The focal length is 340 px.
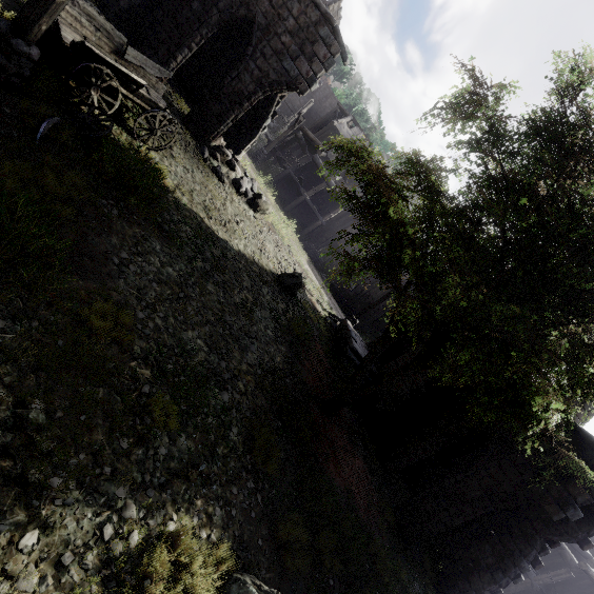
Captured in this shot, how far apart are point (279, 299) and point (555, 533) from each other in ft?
41.3

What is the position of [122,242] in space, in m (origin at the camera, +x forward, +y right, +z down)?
(6.80, -3.49, -1.08)

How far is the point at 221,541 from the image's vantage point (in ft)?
16.0

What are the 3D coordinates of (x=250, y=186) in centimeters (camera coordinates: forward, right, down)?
(1687, -233, -544)

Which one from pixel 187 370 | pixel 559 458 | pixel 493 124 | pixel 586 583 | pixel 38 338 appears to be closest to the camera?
pixel 38 338

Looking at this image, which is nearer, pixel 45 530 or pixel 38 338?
pixel 45 530

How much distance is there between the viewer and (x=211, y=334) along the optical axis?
25.3 feet

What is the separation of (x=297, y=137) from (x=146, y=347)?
2596 centimetres

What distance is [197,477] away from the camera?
513 cm

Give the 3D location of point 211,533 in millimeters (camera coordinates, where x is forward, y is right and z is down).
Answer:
(4764, -1238, 3401)

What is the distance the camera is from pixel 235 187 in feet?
49.2

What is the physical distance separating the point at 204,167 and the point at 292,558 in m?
12.9

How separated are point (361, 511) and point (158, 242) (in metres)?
9.19

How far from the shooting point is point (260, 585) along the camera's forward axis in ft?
14.3

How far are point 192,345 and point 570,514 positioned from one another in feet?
35.8

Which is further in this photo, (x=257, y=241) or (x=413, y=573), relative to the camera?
(x=257, y=241)

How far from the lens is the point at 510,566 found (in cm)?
1128

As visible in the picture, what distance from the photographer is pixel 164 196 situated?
30.7 feet

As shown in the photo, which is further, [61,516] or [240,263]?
[240,263]

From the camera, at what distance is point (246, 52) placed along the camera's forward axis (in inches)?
522

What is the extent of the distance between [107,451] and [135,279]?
3341mm

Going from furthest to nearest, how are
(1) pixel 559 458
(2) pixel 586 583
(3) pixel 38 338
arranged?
(2) pixel 586 583, (1) pixel 559 458, (3) pixel 38 338

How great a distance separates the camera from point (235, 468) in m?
5.98
